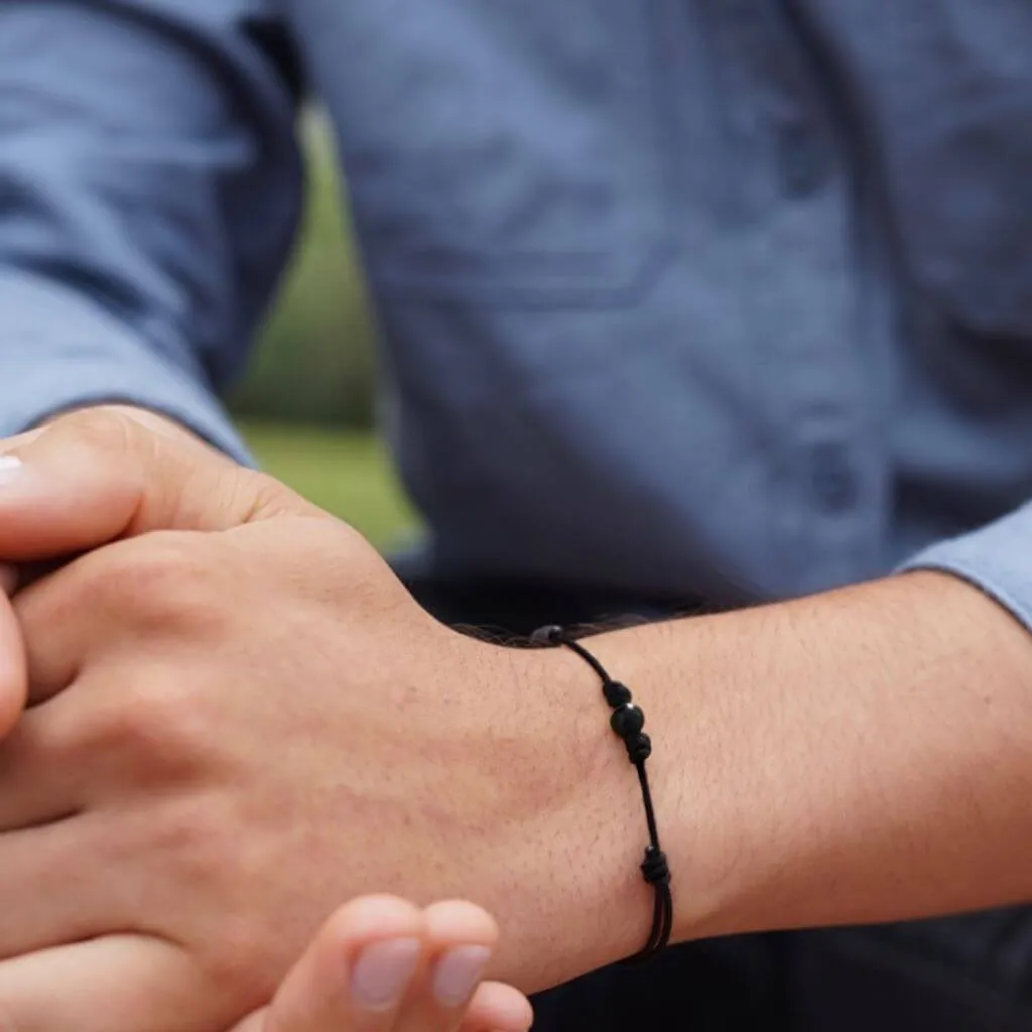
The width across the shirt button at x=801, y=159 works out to 1 centimeter.
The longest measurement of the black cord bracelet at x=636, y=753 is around 5 centimeters.
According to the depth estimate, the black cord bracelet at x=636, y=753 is 38 centimeters from the camera.
